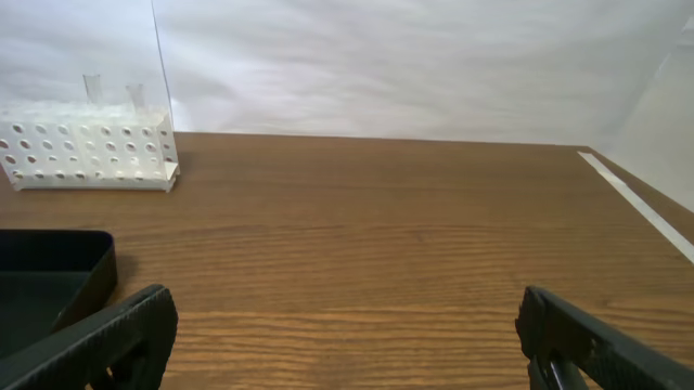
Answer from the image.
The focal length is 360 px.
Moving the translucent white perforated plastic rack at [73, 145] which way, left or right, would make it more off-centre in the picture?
left

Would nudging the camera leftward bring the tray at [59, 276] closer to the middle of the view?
yes

